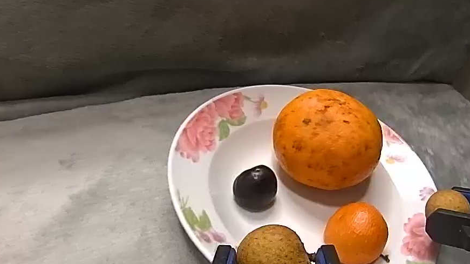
Horizontally in the image, the big orange at x=326, y=137 is, relative to the dark plum, to the right.
Toward the dark plum, the big orange at x=326, y=137 must move in the image in this vertical direction: down.
